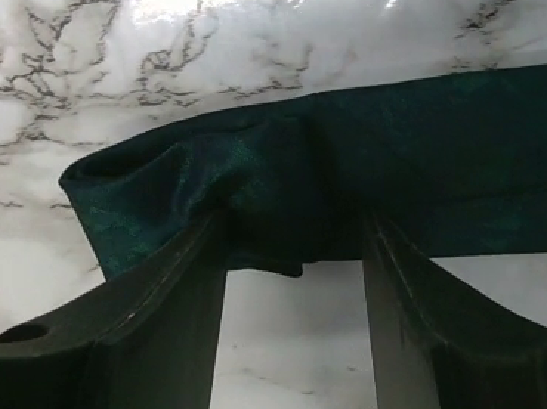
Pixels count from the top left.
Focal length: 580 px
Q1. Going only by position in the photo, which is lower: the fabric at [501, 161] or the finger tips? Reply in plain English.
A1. The finger tips are lower in the photo.

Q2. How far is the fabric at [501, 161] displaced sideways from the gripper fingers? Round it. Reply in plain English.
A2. 5 cm to the right, roughly.

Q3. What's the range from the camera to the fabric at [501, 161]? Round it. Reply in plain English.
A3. Its depth is about 15 cm.

